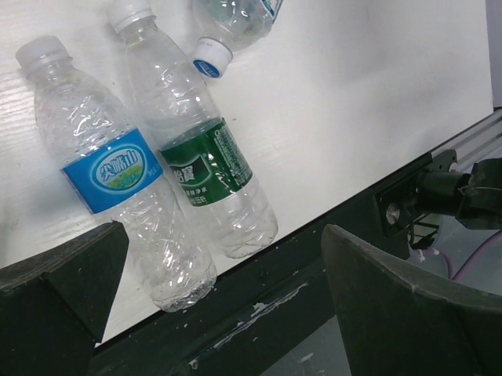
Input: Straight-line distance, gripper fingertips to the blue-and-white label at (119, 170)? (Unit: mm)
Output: The gap is 116 mm.
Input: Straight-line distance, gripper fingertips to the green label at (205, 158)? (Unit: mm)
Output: The gap is 127 mm.
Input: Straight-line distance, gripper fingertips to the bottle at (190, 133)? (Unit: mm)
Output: The gap is 137 mm.
